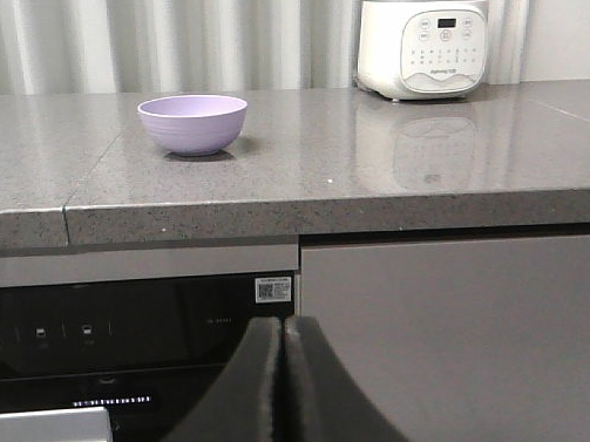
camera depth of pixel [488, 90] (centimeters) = 111.2
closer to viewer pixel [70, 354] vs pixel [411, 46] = pixel [70, 354]
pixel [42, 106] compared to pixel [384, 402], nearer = pixel [384, 402]
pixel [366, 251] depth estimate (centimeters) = 62.1
